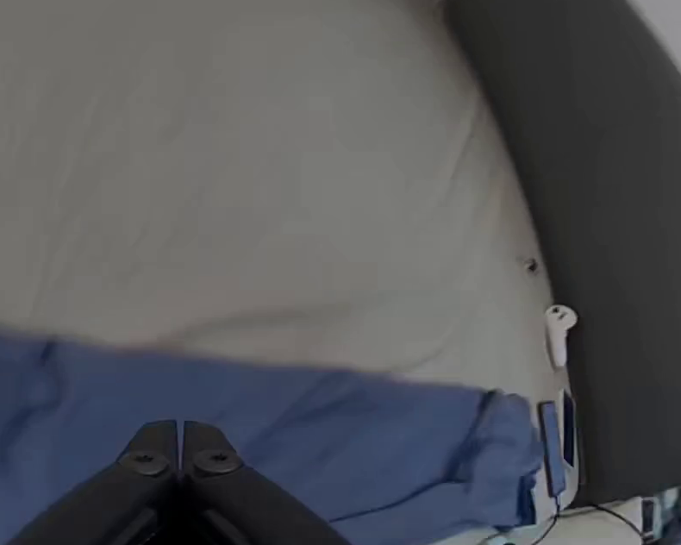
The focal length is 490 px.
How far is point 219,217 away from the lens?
0.374 meters

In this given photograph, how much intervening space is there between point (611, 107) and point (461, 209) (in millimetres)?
563

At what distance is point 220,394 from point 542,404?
28.63 inches

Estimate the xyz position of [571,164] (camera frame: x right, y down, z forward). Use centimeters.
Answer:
(55.6, -22.9, 108.8)

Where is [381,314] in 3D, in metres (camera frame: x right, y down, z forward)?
(0.044, 0.043, 0.518)

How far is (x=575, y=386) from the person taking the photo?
38.51 inches

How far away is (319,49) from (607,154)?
765mm

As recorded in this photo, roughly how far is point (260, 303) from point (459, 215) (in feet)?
1.679

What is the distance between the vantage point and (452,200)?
0.796 m

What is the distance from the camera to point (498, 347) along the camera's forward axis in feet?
2.523

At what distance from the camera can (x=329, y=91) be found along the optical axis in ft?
1.956

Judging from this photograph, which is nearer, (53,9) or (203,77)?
(53,9)

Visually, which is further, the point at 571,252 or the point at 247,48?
the point at 571,252

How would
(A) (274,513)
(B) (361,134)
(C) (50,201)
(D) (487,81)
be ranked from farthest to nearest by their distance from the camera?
(D) (487,81) > (B) (361,134) > (C) (50,201) > (A) (274,513)

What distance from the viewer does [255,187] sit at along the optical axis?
421mm

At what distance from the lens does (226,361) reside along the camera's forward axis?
333 mm

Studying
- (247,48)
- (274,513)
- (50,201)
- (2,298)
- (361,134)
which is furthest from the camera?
(361,134)

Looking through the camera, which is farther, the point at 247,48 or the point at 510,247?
the point at 510,247

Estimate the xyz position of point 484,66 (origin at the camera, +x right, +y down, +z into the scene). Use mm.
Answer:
(438, -555, 1303)

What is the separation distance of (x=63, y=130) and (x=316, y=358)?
0.269 meters

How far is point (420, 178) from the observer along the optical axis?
2.366 feet

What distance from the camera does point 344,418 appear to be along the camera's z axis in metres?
0.411

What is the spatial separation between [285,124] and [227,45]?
0.104 m
